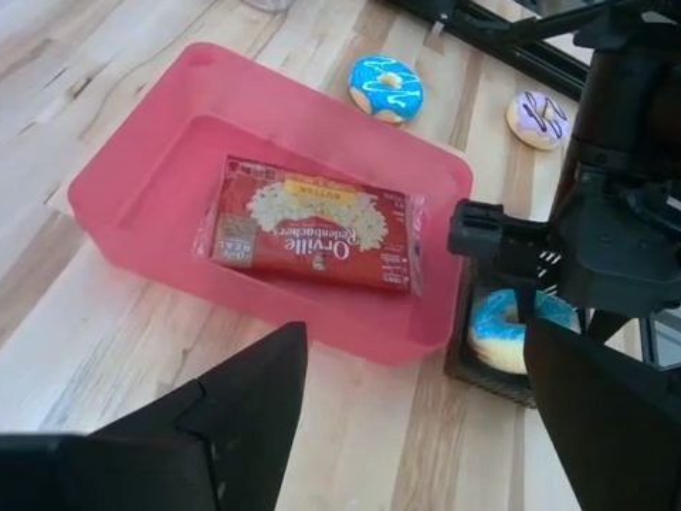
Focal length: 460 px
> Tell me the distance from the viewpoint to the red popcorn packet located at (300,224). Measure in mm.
371 millimetres.
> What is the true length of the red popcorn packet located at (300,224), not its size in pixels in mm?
175 millimetres.
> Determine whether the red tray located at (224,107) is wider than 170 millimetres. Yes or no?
Yes.
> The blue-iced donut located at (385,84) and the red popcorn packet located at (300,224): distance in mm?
204 millimetres.
